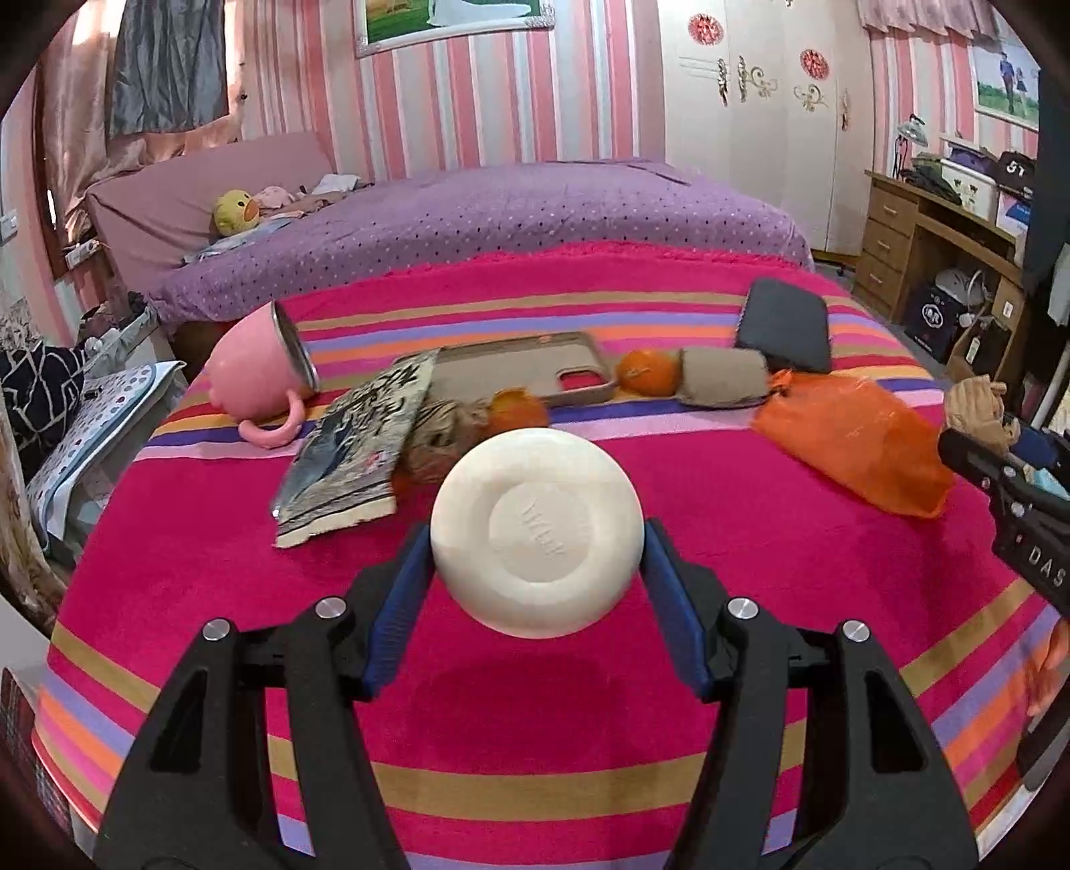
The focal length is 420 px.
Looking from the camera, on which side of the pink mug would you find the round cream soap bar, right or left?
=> right
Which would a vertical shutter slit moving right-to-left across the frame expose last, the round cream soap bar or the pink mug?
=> the pink mug
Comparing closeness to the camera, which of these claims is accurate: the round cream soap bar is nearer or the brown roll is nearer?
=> the round cream soap bar is nearer
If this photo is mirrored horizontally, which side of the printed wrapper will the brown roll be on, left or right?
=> left
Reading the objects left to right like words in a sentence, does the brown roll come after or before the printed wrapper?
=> after
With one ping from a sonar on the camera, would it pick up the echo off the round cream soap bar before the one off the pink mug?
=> yes
